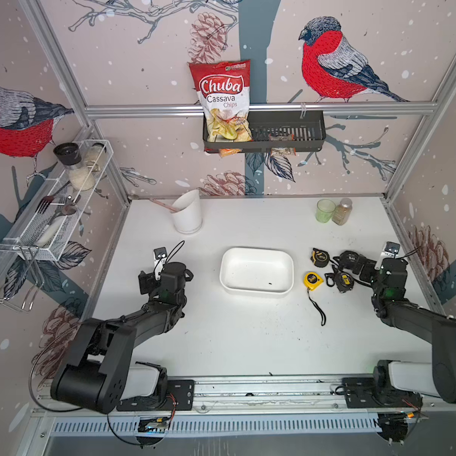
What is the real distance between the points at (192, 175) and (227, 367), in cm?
76.4
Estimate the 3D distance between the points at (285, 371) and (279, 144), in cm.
69.9
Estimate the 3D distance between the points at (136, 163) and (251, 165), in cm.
48.0
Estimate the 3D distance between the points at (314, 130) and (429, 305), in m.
0.707
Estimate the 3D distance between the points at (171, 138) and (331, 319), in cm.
87.4
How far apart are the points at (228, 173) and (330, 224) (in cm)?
48.2
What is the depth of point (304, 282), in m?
0.955
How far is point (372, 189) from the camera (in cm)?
125.2
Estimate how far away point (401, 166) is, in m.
1.161
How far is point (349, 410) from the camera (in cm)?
72.5
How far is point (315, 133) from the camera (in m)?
0.958
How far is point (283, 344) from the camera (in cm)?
84.1
